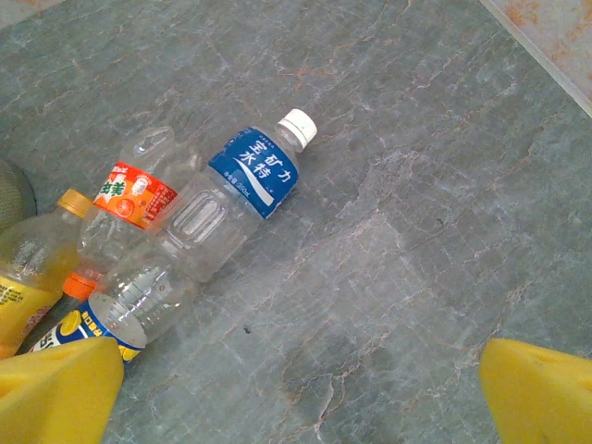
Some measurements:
Is the breadth of the white-capped blue-labelled bottle smaller than 3 cm? (yes/no)
no
What is the longest measurement of the white-capped blue-labelled bottle, in centimeters? Tell me briefly.
The true length of the white-capped blue-labelled bottle, not its pixel size, is 15.3 cm.
Report the depth value at the white-capped blue-labelled bottle. In centimeters, please. Tell me briefly.
The estimated depth of the white-capped blue-labelled bottle from the camera is 27.3 cm.
